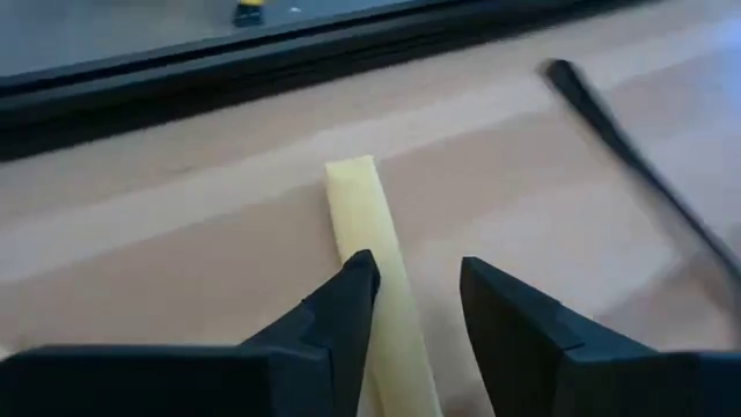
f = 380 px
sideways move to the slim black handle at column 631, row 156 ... Right 10.4 cm.
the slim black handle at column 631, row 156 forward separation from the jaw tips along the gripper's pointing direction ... 6.8 cm.
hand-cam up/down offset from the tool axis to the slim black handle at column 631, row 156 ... Up 2.2 cm.
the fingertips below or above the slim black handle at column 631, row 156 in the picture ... Below.
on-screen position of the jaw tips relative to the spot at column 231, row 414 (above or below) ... Above.
